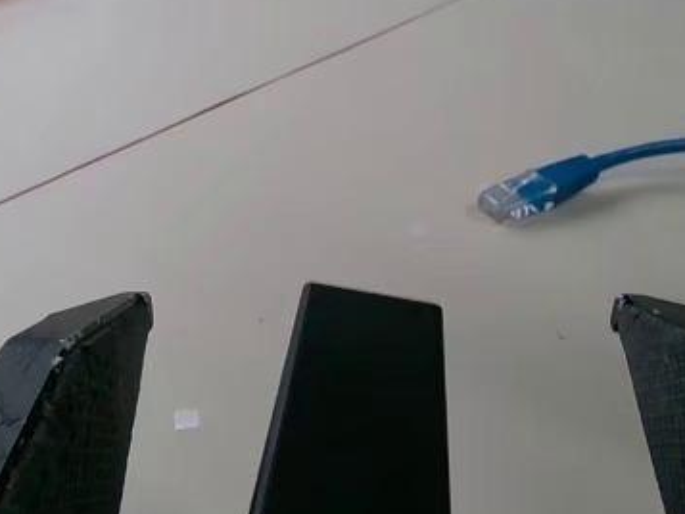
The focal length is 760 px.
| which nearer point (x=405, y=56) vs the black box at (x=344, y=511) | the black box at (x=344, y=511) |
| farther item, point (x=641, y=208) vs point (x=659, y=434) | point (x=641, y=208) |
| further back: point (x=50, y=445) or point (x=338, y=323) | point (x=338, y=323) |
